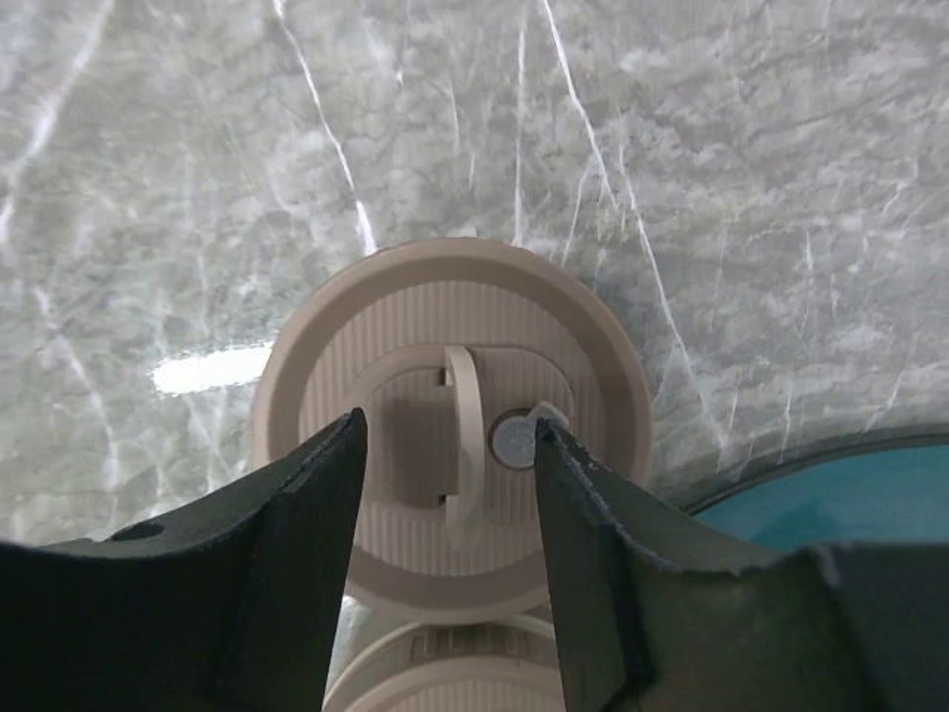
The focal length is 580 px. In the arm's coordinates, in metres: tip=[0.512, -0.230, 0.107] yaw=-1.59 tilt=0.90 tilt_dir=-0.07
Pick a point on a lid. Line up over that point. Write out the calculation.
Lid: pixel (460, 341)
Where the gripper would land: (448, 424)
Offset right in the image: about 0.004 m
Offset up in the image: about 0.023 m
Image right, in the arm's axes = (cos(yaw), sin(yaw)) = (cos(-1.59), sin(-1.59)) = (-0.019, -1.000)
Image up, in the arm's axes = (-sin(yaw), cos(yaw)) = (1.000, -0.019)
Move = offset right * image right + offset up * image up = 0.004 * (-0.019, -1.000) + 0.023 * (1.000, -0.019) = (0.023, -0.004) m
Goal = tip + move = (0.512, -0.230) + (0.023, -0.004) = (0.535, -0.234) m
Length of the move = sqrt(0.023^2 + (-0.004)^2) = 0.023 m
Lined up before the move (within 0.02 m)? 0.023 >= 0.02, so no
